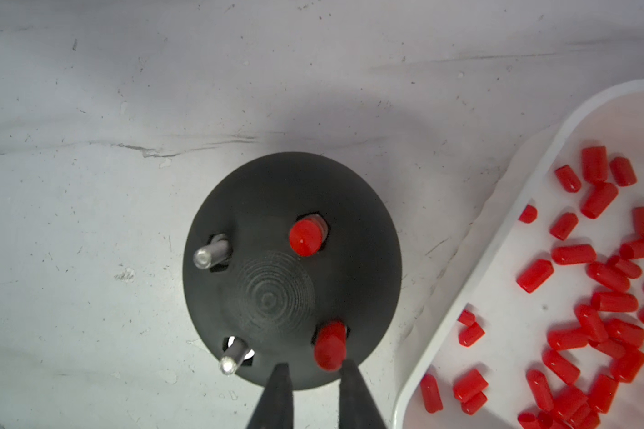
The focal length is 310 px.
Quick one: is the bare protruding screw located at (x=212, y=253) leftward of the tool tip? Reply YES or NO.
YES.
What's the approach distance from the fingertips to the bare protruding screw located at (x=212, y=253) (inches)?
That'd be 1.3 inches.
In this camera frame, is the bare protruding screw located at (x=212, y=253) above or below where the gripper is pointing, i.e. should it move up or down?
That's a move up.
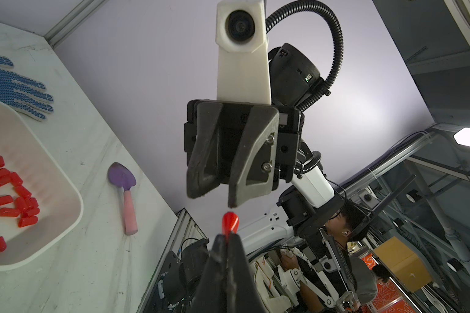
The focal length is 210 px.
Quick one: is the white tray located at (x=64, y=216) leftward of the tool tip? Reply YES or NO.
YES.
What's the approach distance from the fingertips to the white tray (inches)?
That'd be 7.5 inches.
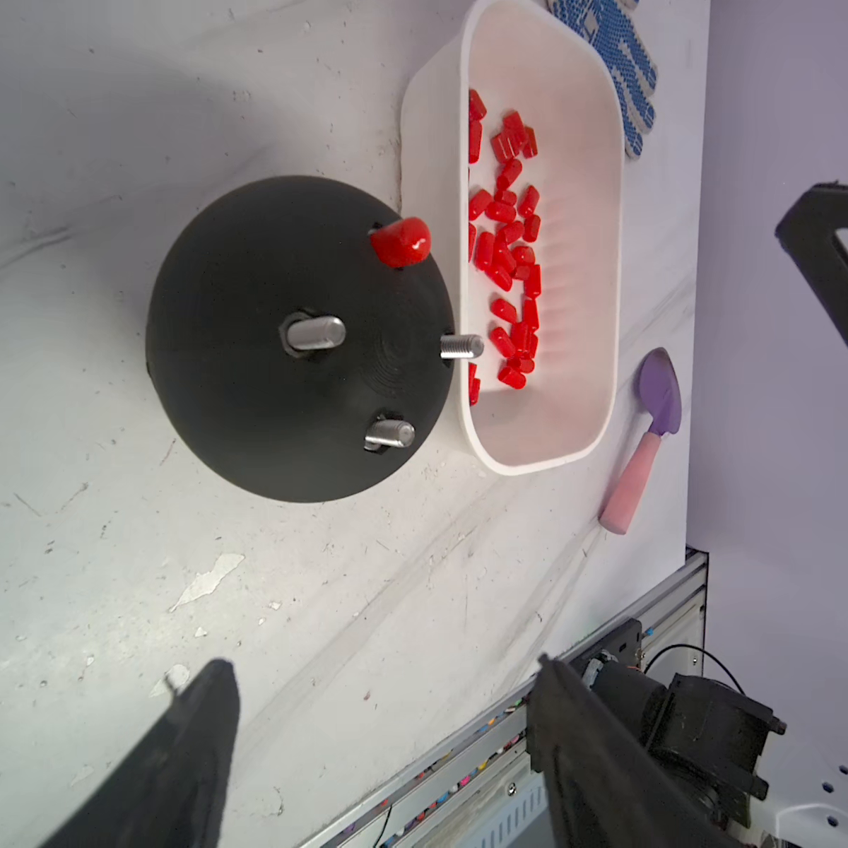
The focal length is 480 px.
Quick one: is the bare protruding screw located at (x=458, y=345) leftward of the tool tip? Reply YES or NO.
NO.
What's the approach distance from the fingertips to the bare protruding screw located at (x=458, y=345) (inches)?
That'd be 4.0 inches.
